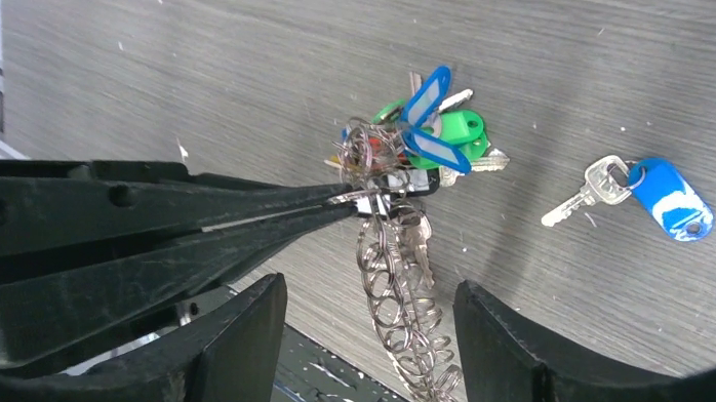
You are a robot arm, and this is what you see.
**Relative to the blue tag located at [665, 194], is the camera's pointing error a rightward one?**
no

**Should someone behind the camera, looking the same way, grab the silver key located at [601, 189] with their left or right hand if they want to reach across their body?**
left

**Taking x to grow rightward, would the offset dx = x_object - x_centre for the blue tag located at [665, 194] be positive or negative?**
positive

